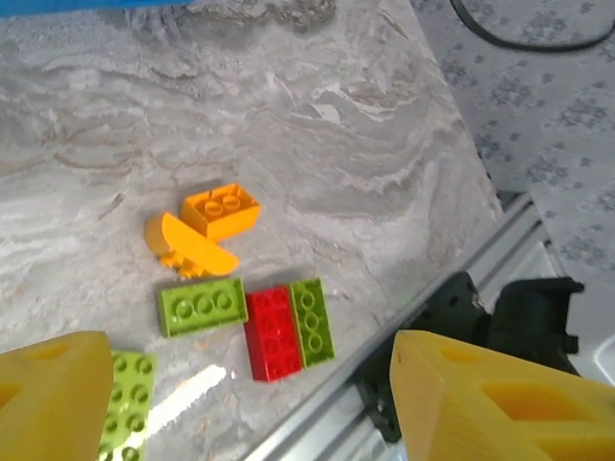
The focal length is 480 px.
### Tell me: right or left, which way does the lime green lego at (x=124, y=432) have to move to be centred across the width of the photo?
right

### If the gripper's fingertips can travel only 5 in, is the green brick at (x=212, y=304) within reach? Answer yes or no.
No

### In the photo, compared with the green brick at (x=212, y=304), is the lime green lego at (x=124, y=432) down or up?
down

